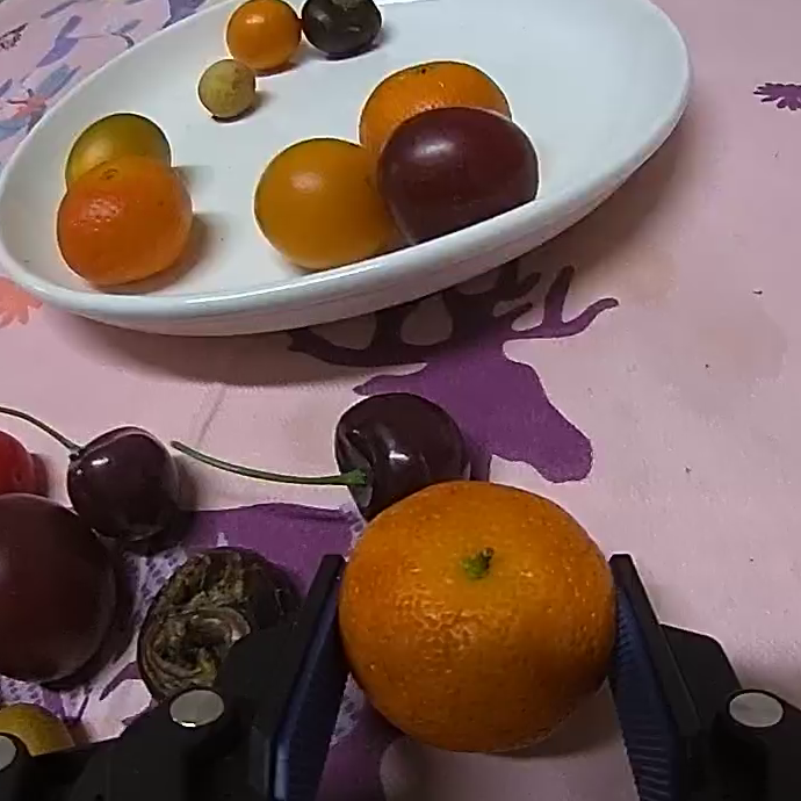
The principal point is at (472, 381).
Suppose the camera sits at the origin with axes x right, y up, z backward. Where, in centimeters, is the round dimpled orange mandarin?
-0.1, -3.0, -9.5
